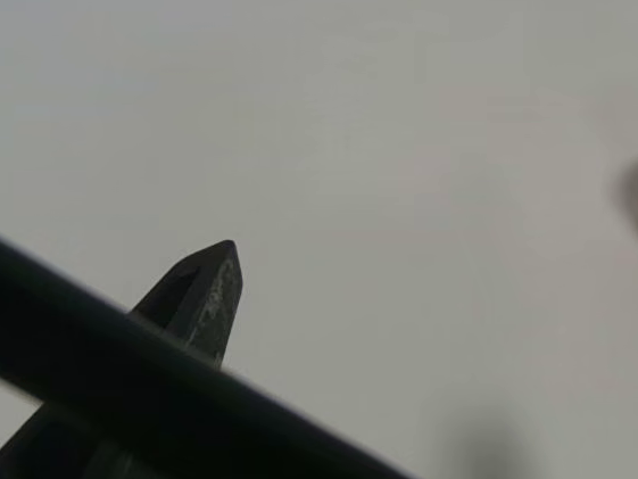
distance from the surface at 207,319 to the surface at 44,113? Roughly 248 millimetres in a straight line.
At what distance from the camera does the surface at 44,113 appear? 329 millimetres from the camera.
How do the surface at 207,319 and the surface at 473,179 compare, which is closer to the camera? It's the surface at 207,319.
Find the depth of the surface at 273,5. Depth: 395 millimetres.
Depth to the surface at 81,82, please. Roughly 345 millimetres from the viewpoint.
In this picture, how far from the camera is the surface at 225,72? Approximately 345 millimetres.
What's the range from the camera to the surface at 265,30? That's 374 millimetres.
